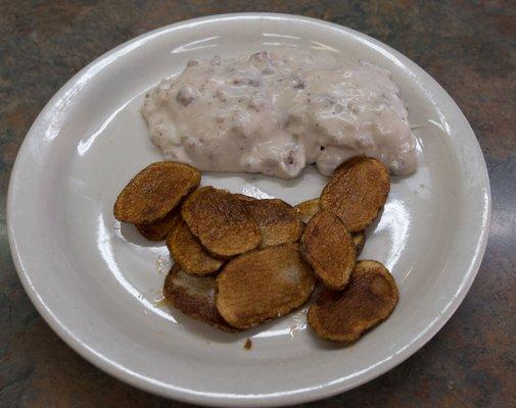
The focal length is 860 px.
Give the true size of the food on plate near (267, 249) along its longest axis. Use centimetres. A rough figure will do. Answer: 15 cm
who is bigger, the white sausage gravy or the fried potato slice near (263, 286)? Answer: the white sausage gravy
Before I do anything, I need to know how wide the fried potato slice near (263, 286) is. Use centimetres. A rough figure will do. Answer: 4 cm
Find the distance between the food on plate near (267, 249) and the camera. Use centimetres. A rough figure will do. Answer: 44 cm
